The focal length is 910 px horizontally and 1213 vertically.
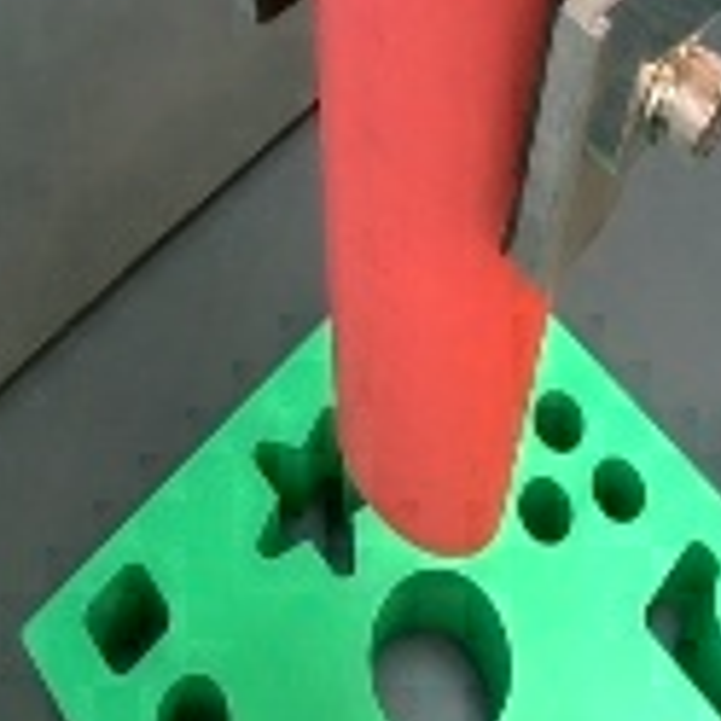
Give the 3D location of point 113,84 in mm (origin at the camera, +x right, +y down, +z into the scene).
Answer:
(-119, -100, 434)

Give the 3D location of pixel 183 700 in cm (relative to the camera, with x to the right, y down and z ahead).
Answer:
(-6.5, 9.4, 34.2)

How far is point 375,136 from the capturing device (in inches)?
5.71

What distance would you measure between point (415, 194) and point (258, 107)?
0.350 meters

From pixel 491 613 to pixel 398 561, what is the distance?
0.039 metres

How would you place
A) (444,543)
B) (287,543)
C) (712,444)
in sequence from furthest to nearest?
(712,444)
(287,543)
(444,543)

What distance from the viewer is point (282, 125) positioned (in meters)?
0.492

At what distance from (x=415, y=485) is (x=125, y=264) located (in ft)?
0.923

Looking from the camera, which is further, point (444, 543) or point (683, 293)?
point (683, 293)

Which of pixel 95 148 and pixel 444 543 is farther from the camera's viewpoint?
pixel 95 148

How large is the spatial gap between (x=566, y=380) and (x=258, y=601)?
0.146m

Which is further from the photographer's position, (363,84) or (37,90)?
(37,90)

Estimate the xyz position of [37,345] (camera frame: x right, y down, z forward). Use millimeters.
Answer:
(-154, -5, 433)

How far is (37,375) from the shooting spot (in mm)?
435

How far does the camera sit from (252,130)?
482 millimetres

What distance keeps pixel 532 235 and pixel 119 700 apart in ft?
0.792

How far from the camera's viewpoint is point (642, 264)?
0.473m

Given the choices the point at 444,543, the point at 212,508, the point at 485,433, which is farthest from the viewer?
the point at 212,508

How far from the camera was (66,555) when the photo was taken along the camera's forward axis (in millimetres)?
400

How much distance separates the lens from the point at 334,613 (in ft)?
1.125

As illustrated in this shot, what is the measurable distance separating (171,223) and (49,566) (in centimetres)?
14.1

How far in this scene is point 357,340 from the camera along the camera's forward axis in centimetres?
18.5

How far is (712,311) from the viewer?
0.462 metres
